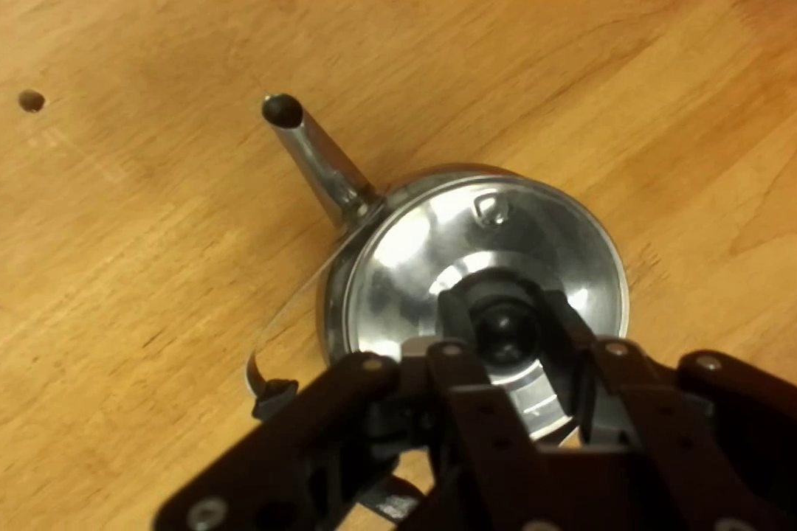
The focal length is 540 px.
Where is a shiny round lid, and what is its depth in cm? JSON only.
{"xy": [484, 222], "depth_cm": 17.9}
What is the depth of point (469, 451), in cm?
8.6
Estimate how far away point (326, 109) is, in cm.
24.9
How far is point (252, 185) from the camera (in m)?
0.245
